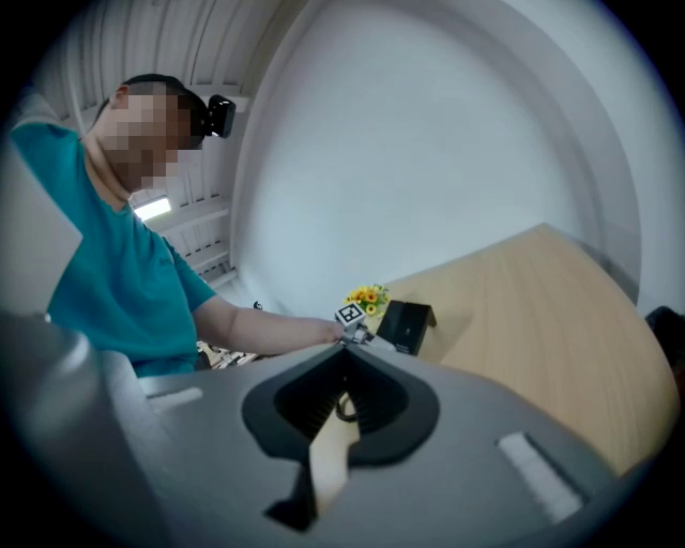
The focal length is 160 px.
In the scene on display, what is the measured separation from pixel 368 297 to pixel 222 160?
225.7 cm

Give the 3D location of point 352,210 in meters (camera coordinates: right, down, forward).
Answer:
(0.052, -0.363, 0.935)

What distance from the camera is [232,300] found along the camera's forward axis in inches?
160.67

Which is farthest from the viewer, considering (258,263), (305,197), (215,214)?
(258,263)

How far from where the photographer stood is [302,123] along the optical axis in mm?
815

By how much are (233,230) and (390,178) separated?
274.4 centimetres

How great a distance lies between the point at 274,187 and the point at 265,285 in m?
1.901

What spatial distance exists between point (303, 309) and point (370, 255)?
1.480m

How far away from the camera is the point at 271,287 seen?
257.2 cm

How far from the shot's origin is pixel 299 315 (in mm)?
2364

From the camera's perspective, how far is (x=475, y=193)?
508mm

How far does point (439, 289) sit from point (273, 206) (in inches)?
60.22

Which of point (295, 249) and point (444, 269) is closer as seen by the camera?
point (444, 269)

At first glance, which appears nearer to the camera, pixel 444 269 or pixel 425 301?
pixel 425 301

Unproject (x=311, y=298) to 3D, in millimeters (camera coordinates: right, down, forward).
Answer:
(-365, 314, 1809)

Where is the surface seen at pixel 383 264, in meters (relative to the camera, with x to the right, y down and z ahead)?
(0.248, -0.036, 0.992)

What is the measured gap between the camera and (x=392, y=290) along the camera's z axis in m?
0.858

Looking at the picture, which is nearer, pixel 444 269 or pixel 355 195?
pixel 444 269

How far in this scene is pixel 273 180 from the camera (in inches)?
49.38

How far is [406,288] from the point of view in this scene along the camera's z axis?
760 mm

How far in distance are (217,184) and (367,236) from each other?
223.4 cm

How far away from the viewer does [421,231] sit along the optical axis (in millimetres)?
740

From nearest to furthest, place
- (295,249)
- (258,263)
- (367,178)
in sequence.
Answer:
(367,178) → (295,249) → (258,263)
